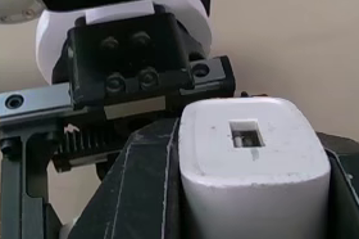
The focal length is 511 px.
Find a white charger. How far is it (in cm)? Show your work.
Position in the image: (252, 218)
Edges: (187, 236), (323, 236)
Span in pixels = 323 - 187 = 136 px
Physical span ~ 1.9 cm
Distance = focal length * physical span / span in pixels = 511 * 1.9 / 136 = 7.1 cm
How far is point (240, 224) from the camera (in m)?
0.069
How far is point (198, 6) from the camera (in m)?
0.189
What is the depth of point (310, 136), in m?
0.079
